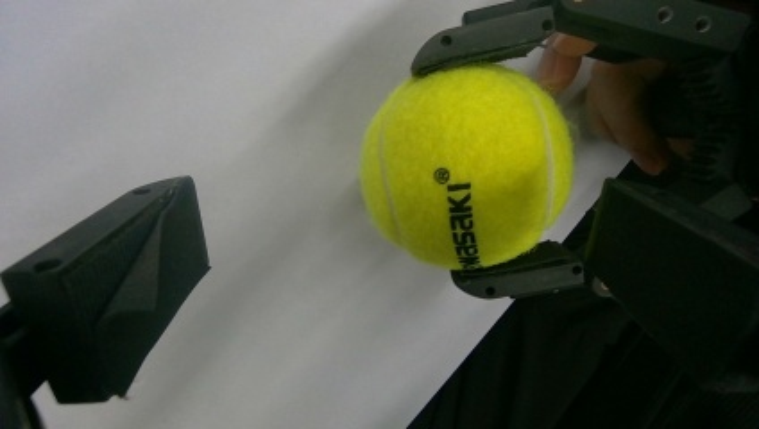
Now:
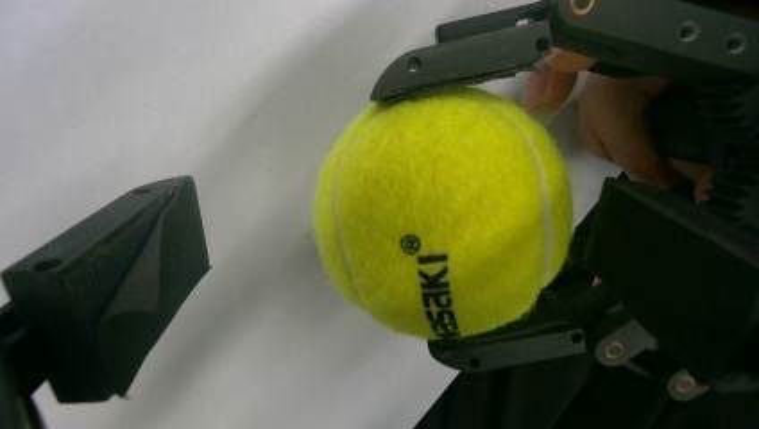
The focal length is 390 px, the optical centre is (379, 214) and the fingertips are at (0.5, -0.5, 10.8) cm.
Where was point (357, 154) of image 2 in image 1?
[399, 111]
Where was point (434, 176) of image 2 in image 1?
[461, 123]
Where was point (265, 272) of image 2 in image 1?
[307, 228]
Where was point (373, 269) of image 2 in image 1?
[411, 197]
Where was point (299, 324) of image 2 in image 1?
[335, 276]
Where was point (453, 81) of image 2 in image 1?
[476, 54]
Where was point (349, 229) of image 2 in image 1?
[393, 168]
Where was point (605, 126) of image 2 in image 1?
[609, 109]
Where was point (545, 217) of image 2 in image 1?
[548, 159]
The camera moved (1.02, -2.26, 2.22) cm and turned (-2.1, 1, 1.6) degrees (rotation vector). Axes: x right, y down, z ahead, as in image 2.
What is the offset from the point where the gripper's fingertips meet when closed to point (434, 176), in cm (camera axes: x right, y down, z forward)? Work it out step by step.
Match in image 1: (461, 123)
Lens distortion: small
Without the rotation = (461, 123) rotated by (2.1, -1, -1.6) degrees = (452, 106)
Parallax in y = 106 − 176 = -70 px
Pixels from centre = 106 − 214 = -108 px
Depth = (focal length × move down − pixels from centre × move ahead) ÷ parallax = (390 × (-2.26) − (-108) × 2.22) ÷ (-70) = (-881.4 − (-239.76)) ÷ (-70) = -641.64 ÷ (-70) = 9.2 cm
Right of the camera = (x − centre x) × depth ÷ focal length = (434 − 379) × 9.2 ÷ 390 = 1.3 cm
Down from the camera = (y − centre y) × depth ÷ focal length = (176 − 214) × 9.2 ÷ 390 = -0.9 cm
Offset = (right, down, depth) − fingertips = (1.3, -0.9, 9.2) − (0.5, -0.5, 10.8) = (0.8, -0.4, -1.6) cm
Between the fingers? yes
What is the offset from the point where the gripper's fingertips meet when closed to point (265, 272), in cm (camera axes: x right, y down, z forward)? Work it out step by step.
Match in image 1: (307, 228)
Lens distortion: small
Without the rotation = (307, 228) rotated by (2.1, -1, -1.6) degrees = (300, 216)
Parallax in y = 216 − 272 = -56 px
Pixels from centre = 216 − 214 = 2 px
Depth = (focal length × move down − pixels from centre × move ahead) ÷ parallax = (390 × (-2.26) − 2 × 2.22) ÷ (-56) = (-881.4 − 4.44) ÷ (-56) = -885.84 ÷ (-56) = 15.8 cm
Right of the camera = (x − centre x) × depth ÷ focal length = (265 − 379) × 15.8 ÷ 390 = -4.6 cm
Down from the camera = (y − centre y) × depth ÷ focal length = (272 − 214) × 15.8 ÷ 390 = 2.3 cm
Offset = (right, down, depth) − fingertips = (-4.6, 2.3, 15.8) − (0.5, -0.5, 10.8) = (-5.1, 2.8, 5.0) cm
Between the fingers? no
